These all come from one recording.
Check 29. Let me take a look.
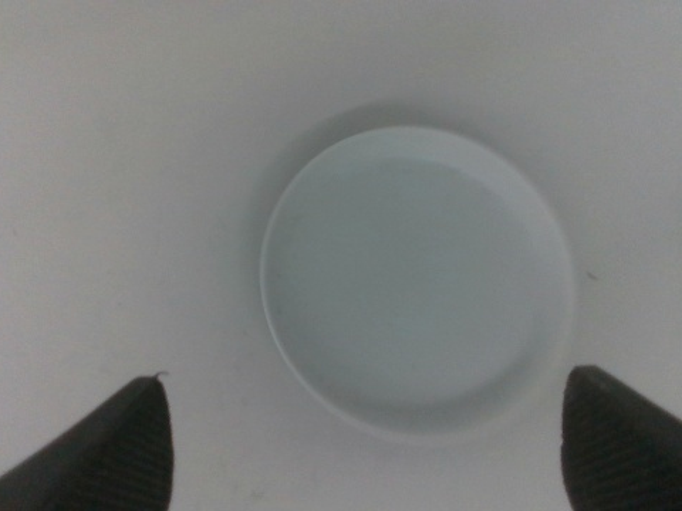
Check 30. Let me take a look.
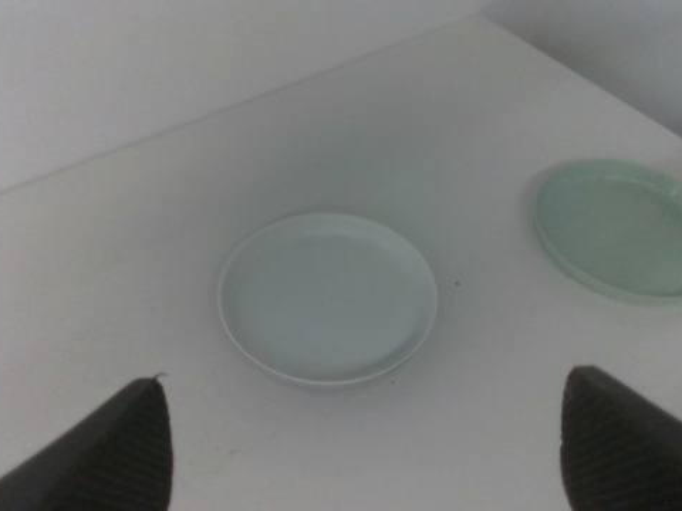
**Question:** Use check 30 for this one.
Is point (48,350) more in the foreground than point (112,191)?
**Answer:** Yes

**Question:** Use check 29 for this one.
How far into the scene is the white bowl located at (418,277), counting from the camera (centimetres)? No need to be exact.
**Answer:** It's roughly 38 centimeters from the lens.

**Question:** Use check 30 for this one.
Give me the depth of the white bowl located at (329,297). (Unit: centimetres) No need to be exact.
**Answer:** It's roughly 57 centimeters from the lens.

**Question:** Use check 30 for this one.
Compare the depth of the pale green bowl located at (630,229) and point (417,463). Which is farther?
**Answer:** Probably the pale green bowl located at (630,229).

